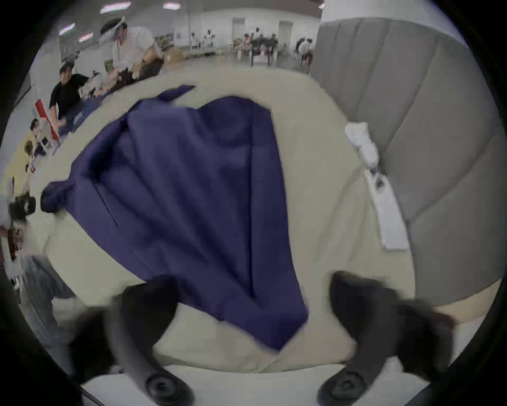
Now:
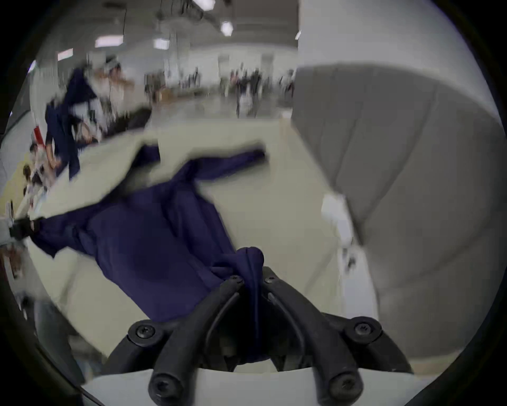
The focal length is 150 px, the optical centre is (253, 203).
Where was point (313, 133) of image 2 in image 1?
[334, 78]
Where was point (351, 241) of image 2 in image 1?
[377, 163]
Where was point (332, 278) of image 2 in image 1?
[362, 192]
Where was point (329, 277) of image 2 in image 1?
[360, 191]
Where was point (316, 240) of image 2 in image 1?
[342, 154]
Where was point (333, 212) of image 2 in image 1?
[357, 136]
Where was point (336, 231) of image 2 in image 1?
[360, 154]
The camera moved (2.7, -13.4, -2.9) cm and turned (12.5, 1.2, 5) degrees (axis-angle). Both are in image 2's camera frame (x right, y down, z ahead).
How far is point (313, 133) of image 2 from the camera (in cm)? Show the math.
In image 1: (334, 78)
Lens distortion: too large to triangulate
Depth ≈ 52.4 cm
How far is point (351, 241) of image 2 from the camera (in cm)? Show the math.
In image 1: (377, 163)
Lens distortion: too large to triangulate
Depth ≈ 28.3 cm
